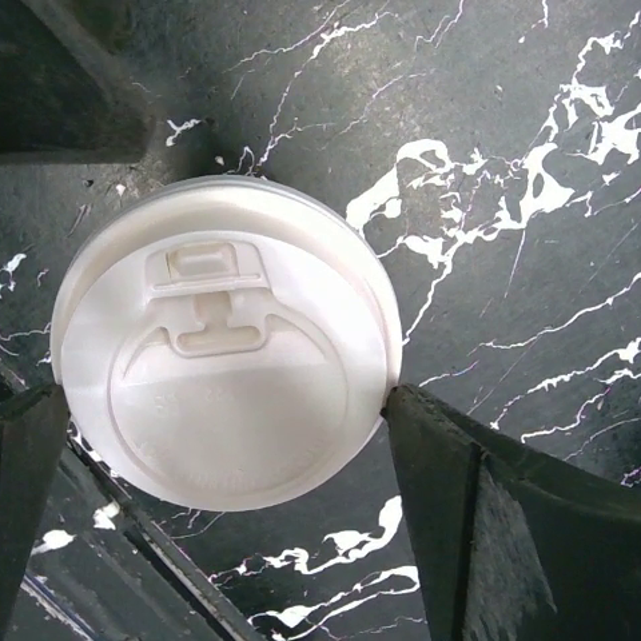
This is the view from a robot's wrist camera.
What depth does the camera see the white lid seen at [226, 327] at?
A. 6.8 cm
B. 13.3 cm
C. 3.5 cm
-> B. 13.3 cm
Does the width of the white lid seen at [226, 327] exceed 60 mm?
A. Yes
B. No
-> A. Yes
